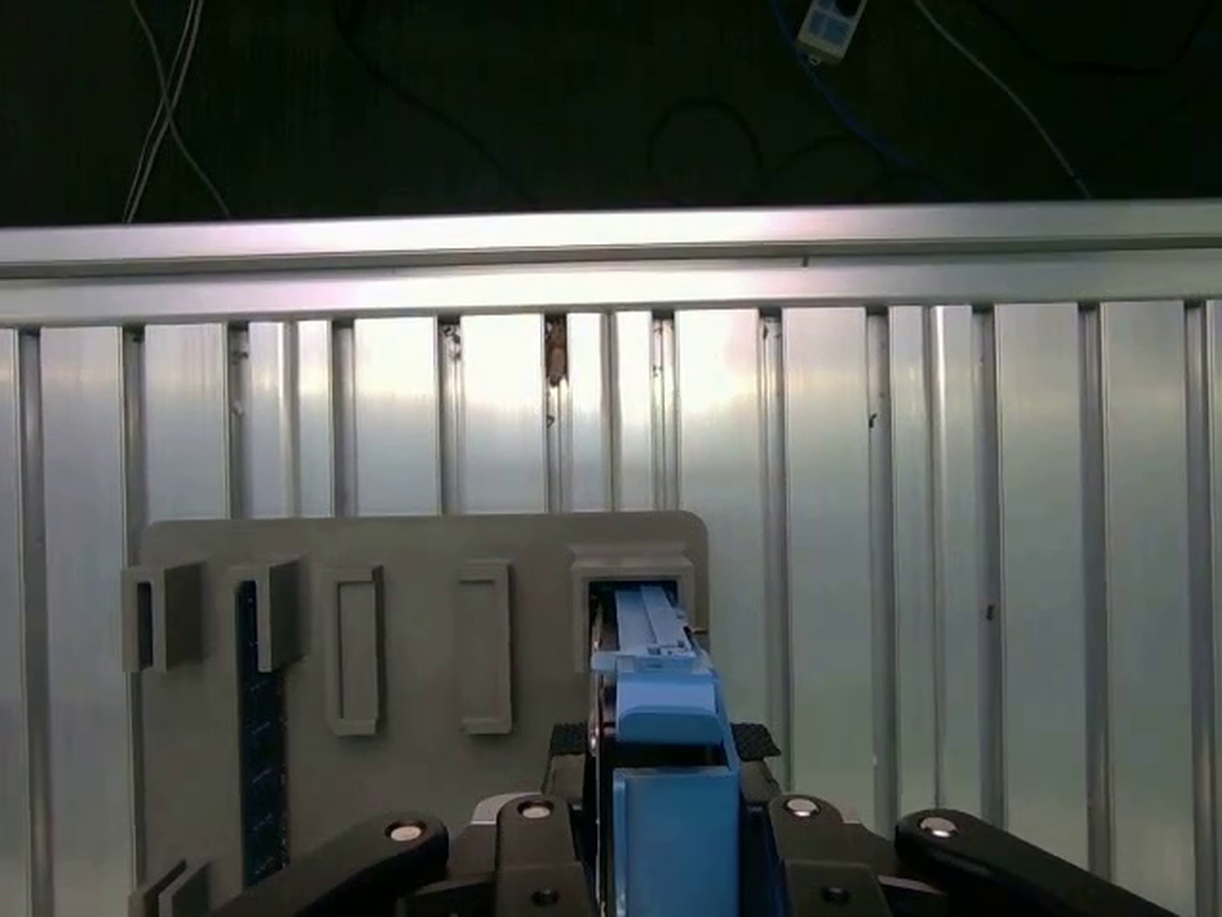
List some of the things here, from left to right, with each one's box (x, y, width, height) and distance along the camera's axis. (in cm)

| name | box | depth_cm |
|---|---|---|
| gray plastic board | [124, 512, 584, 394] | 27.3 |
| dark blue strip | [237, 583, 51, 303] | 26.1 |

